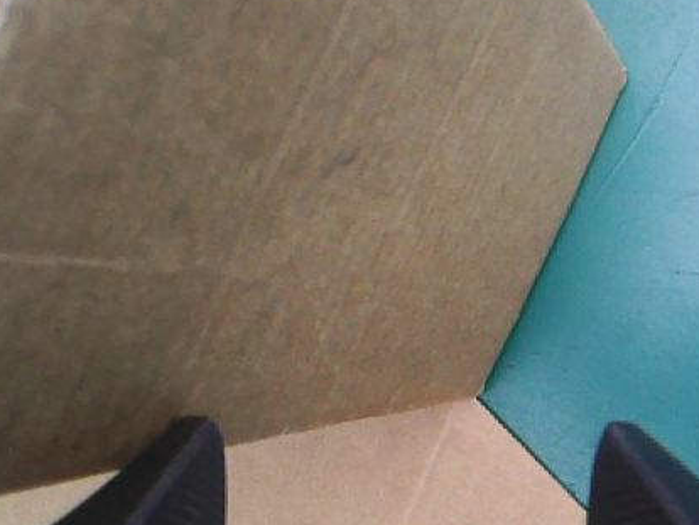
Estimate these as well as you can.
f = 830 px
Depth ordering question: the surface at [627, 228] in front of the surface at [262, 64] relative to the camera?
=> No
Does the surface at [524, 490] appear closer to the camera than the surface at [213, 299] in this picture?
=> No
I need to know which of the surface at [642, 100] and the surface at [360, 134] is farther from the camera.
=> The surface at [642, 100]
